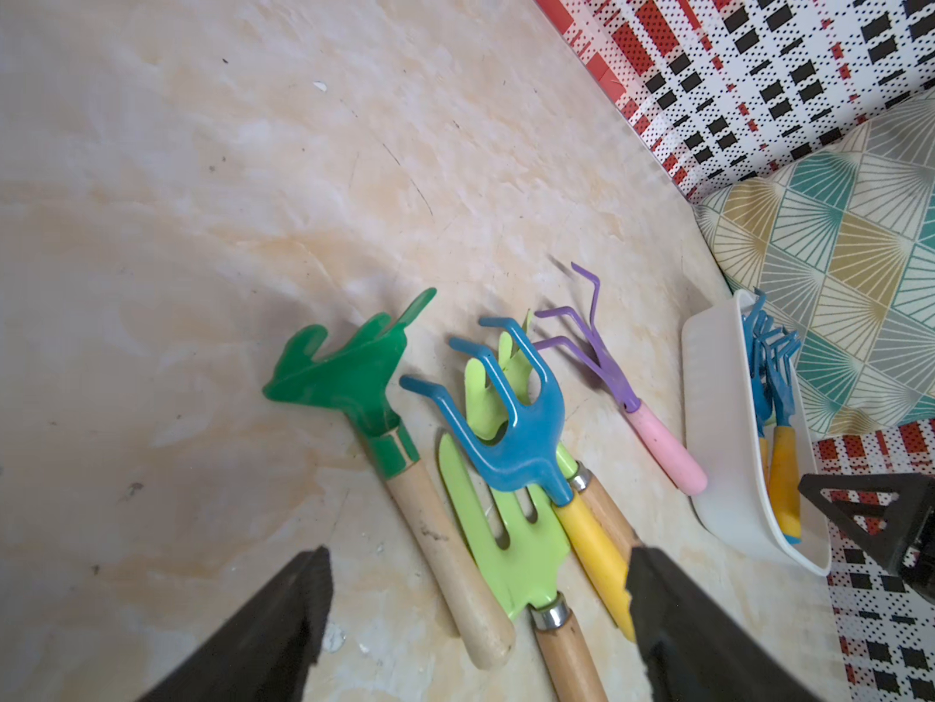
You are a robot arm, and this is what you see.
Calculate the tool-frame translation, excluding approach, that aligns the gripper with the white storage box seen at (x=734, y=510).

8.3 in right, then 6.7 in down

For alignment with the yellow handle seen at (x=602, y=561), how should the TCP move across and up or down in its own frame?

2.9 in right, then 4.8 in down

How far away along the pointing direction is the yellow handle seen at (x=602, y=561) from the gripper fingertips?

3.6 in

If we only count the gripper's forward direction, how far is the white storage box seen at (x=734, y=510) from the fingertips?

6.6 in

